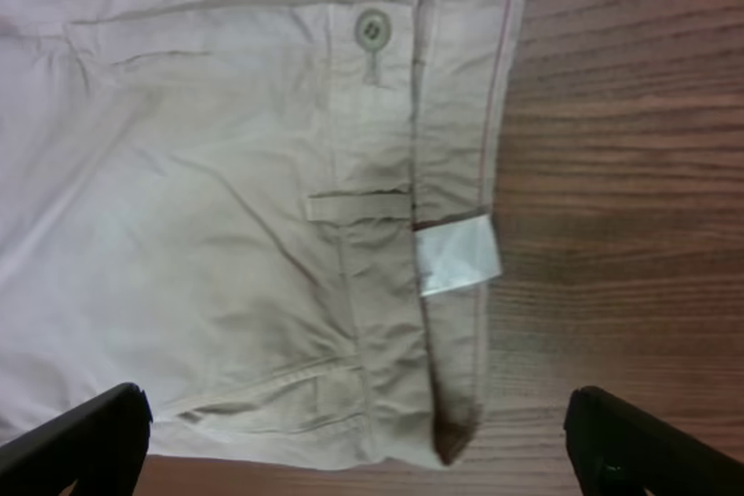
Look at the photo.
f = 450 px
Work out whether, in its camera frame, the gripper shifts up or down to point straight at the cloth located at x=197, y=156. Answer: The gripper should go up.
Does the direction the gripper faces take it within 4 centimeters of the small white label? Answer: No.
Is the cloth located at the right of the gripper, in this picture? Answer: No.
How much farther forward along the gripper's axis is the small white label than the fingertips? Give it in centimeters. Answer: Still 15.1 centimeters.
